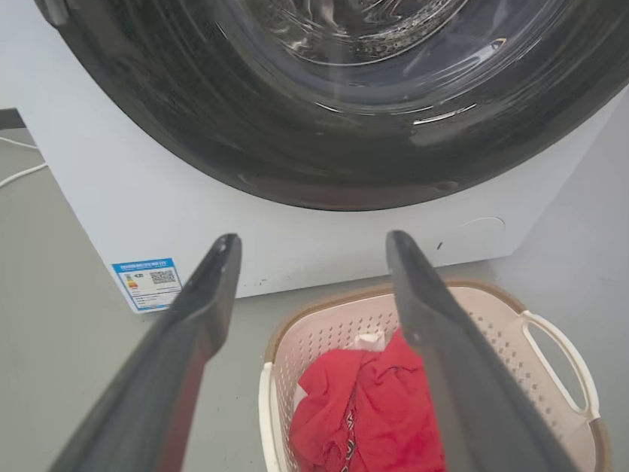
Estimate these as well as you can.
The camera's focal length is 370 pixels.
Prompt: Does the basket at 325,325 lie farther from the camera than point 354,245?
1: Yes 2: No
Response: 2

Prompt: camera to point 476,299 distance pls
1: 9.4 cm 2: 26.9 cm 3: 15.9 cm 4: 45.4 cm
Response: 4

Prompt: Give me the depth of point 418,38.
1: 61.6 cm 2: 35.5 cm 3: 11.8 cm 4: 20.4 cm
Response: 2

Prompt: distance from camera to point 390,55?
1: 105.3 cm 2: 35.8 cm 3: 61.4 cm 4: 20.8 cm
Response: 2

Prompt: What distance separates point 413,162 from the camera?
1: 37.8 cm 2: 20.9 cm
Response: 1

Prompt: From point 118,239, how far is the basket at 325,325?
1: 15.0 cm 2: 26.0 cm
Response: 2

